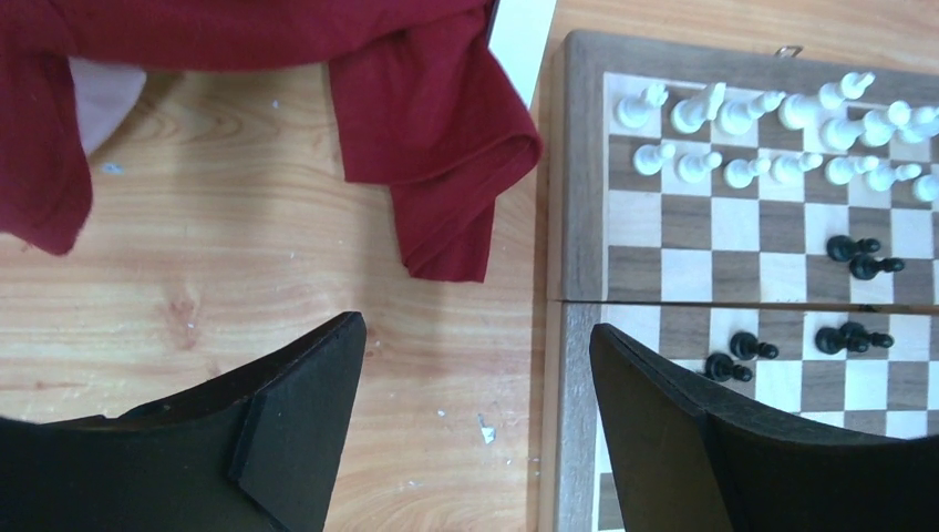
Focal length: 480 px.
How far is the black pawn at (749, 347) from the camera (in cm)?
24.6
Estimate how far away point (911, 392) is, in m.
0.287
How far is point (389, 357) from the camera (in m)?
0.255
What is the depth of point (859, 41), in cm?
31.5
